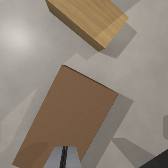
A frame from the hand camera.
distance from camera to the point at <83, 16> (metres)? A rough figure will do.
Estimated at 0.17 m.
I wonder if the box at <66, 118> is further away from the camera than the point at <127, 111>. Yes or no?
No
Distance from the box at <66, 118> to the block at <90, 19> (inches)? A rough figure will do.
Somewhere around 5 in.
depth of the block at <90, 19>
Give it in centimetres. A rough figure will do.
I'd estimate 17 cm.
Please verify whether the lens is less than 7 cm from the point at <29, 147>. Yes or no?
No
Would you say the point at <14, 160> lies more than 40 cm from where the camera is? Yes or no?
No
